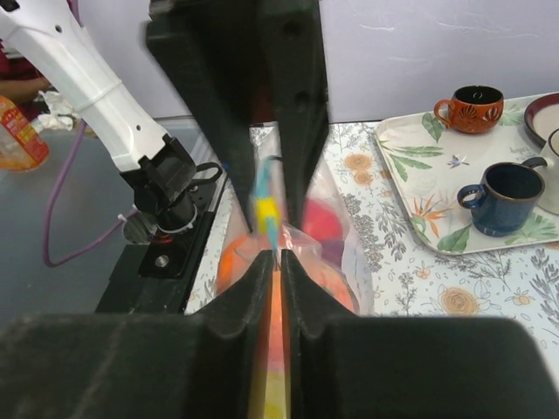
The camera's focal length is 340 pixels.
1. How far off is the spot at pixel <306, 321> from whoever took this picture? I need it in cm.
7.3 cm
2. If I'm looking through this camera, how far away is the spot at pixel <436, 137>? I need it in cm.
59.1 cm
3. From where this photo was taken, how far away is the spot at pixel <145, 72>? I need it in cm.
70.5 cm
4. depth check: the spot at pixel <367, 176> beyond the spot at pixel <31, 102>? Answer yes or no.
no
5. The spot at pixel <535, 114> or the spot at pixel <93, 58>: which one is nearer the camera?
the spot at pixel <93, 58>
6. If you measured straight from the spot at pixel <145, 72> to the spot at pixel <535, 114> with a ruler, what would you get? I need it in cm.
73.4 cm
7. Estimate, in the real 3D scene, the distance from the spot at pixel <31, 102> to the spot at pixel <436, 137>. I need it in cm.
97.9 cm
